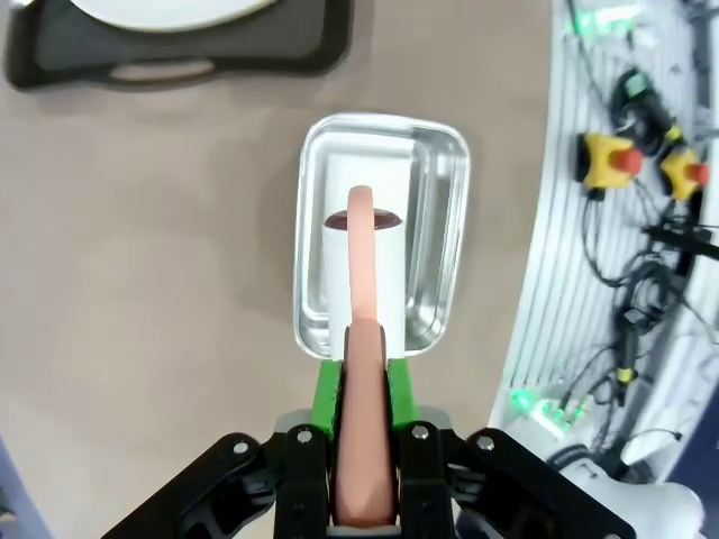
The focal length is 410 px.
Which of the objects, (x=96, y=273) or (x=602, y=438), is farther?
(x=602, y=438)

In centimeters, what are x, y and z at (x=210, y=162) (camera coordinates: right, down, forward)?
(-11.5, -8.9, 29.8)

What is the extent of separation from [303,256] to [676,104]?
778 mm

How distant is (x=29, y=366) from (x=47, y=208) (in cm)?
16.0

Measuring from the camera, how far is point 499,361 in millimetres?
427

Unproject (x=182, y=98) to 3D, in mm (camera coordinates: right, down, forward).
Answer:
(-136, -138, 277)

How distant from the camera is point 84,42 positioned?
0.781 feet

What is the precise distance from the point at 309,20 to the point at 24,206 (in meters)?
0.29

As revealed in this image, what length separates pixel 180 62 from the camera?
267mm

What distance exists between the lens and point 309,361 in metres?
0.37

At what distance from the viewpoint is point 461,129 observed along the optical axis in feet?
1.11

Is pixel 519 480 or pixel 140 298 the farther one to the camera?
pixel 140 298

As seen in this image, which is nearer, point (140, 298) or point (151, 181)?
point (151, 181)

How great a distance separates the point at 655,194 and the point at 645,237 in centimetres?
8.3

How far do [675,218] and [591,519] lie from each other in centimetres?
82.5

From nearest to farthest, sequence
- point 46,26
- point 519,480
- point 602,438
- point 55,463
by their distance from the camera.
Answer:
point 519,480
point 46,26
point 55,463
point 602,438

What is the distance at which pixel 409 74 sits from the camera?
0.32m

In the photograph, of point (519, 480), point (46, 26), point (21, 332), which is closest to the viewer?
point (519, 480)

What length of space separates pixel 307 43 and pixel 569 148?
436mm

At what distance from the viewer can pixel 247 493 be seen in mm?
95

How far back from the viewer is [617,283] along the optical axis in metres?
0.64

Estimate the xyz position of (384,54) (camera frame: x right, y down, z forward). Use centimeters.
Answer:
(2.2, -18.4, 30.5)

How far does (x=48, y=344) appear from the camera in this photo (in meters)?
0.30
